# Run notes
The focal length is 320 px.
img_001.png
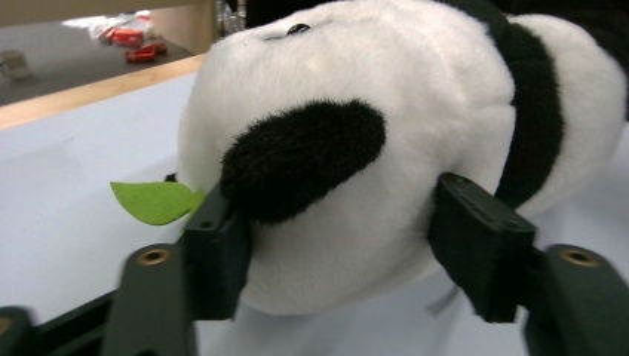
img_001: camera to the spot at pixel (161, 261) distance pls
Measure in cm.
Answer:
6.7
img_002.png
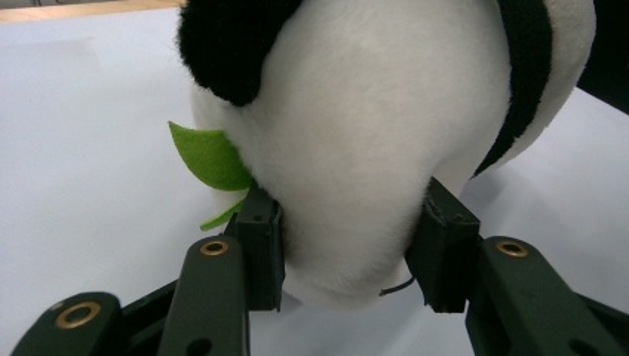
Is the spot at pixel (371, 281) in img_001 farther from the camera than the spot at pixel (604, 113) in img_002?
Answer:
no
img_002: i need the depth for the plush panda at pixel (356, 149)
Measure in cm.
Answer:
9.3
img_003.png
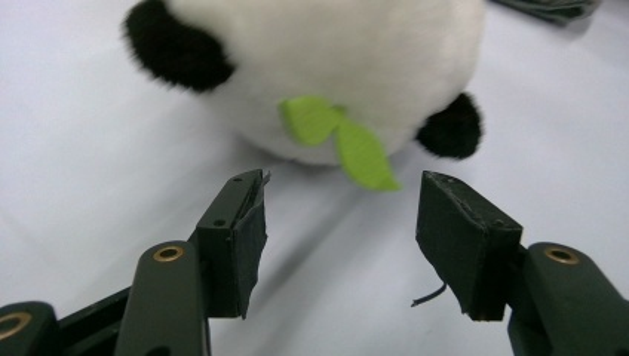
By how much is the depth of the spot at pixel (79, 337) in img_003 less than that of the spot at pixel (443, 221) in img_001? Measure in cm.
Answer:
2.6
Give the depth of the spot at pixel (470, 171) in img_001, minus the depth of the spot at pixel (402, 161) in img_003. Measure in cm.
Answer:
-8.6
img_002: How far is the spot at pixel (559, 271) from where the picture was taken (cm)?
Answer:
20.5
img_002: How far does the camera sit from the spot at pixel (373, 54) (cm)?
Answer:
8.9
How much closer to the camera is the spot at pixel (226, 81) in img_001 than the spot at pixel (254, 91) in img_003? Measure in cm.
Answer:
2.6
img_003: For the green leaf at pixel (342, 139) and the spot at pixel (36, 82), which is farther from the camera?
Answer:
spot at pixel (36, 82)
